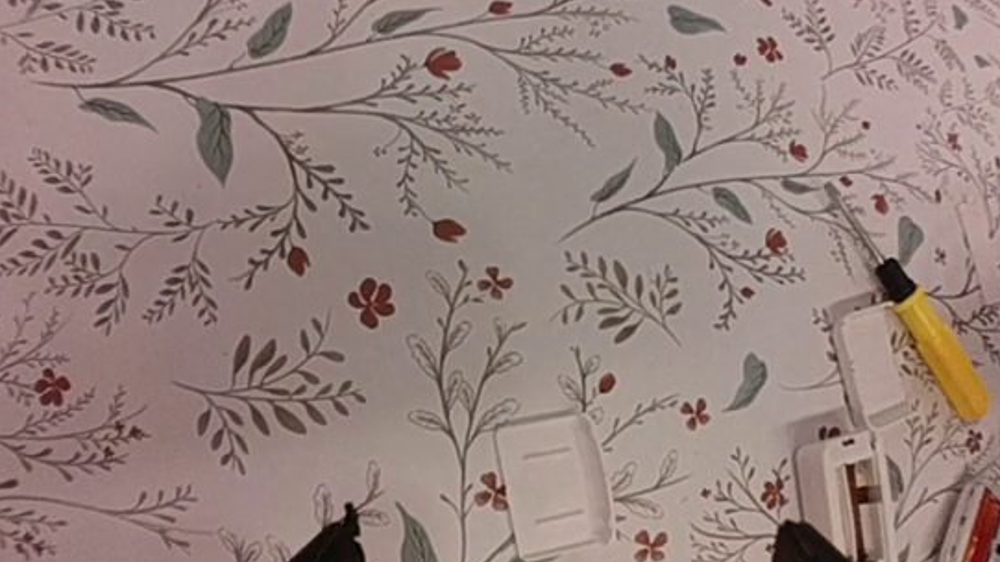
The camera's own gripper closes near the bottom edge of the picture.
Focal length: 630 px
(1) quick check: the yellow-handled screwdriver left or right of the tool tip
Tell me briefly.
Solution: Right, I think.
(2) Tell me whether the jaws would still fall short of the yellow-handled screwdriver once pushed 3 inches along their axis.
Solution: yes
